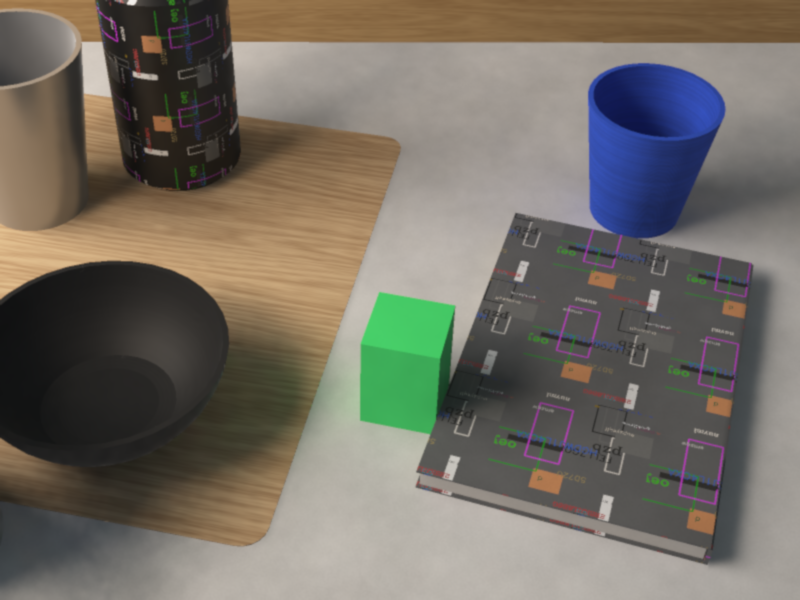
what depth is the bowl @ x=106, y=361 at
1) 14.6 inches
2) 8.8 inches
3) 5.3 inches
4) 24.1 inches
4

Along the optical axis, what's the offset from the spot at x=111, y=40 to the spot at x=580, y=7?
1) 30.9 inches
2) 21.9 inches
3) 43.5 inches
2

Straight-line distance, the bowl @ x=106, y=361 to the book @ x=597, y=387?
1) 4.7 inches
2) 44.0 inches
3) 9.9 inches
4) 20.9 inches
3

